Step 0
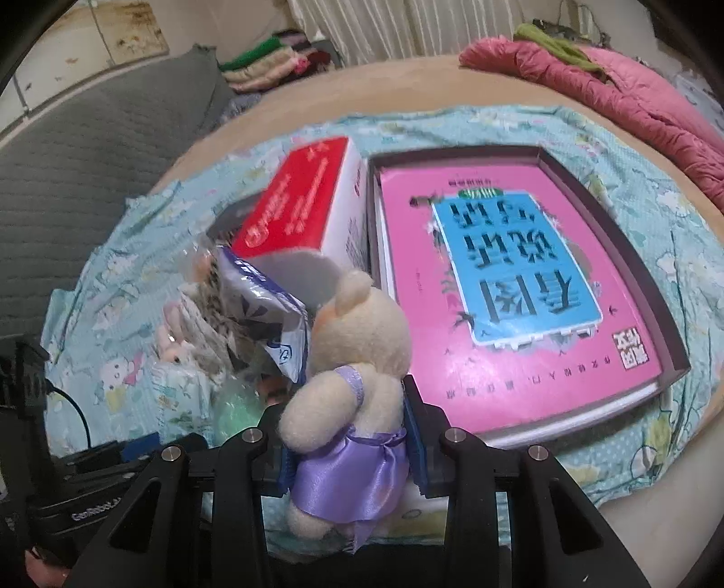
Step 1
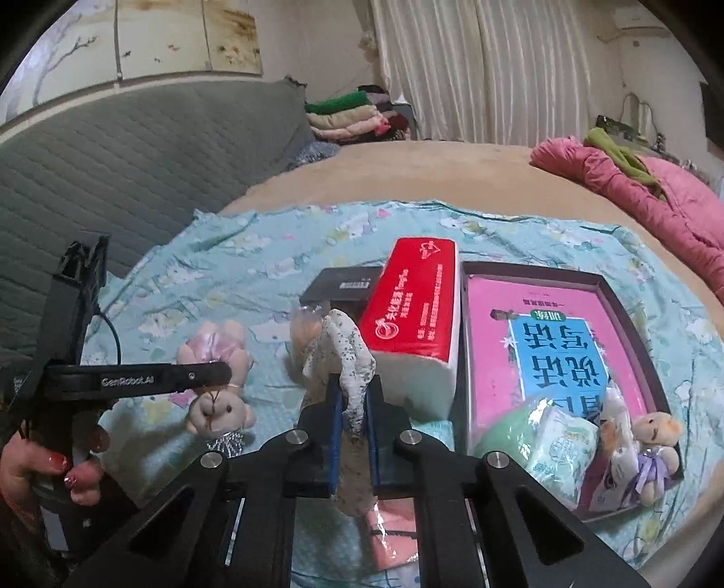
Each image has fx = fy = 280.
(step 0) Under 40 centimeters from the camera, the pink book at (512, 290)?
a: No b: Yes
b
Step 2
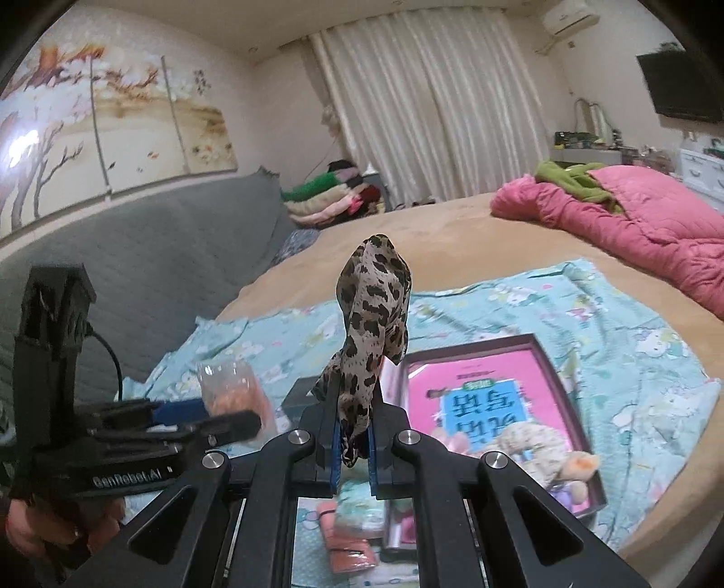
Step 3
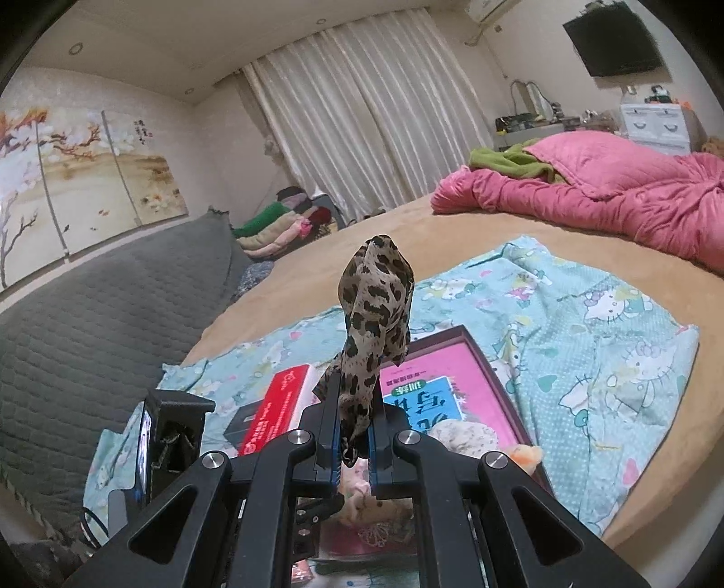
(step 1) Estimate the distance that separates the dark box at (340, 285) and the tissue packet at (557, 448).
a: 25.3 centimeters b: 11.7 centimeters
a
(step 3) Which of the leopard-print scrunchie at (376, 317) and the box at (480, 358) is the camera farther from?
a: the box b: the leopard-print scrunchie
a
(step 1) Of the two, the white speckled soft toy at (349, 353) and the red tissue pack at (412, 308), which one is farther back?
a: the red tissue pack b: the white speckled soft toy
a
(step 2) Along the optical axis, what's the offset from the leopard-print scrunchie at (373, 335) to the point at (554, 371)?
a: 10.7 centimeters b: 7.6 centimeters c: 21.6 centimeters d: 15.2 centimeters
c
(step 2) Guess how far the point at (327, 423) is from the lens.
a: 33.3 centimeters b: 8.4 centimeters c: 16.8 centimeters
b
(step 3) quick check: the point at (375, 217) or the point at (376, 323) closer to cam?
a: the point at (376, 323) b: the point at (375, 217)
a
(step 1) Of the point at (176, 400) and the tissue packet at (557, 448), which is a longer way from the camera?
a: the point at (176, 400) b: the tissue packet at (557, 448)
a
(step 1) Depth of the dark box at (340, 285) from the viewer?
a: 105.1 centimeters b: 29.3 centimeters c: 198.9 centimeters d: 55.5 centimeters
b
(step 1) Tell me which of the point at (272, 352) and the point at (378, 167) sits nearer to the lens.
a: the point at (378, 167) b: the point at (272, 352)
b
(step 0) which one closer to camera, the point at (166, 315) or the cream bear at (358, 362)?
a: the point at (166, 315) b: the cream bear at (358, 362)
b
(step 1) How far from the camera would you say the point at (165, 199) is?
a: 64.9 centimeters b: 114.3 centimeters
a
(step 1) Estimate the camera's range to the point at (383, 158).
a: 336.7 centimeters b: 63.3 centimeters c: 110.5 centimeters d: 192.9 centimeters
c
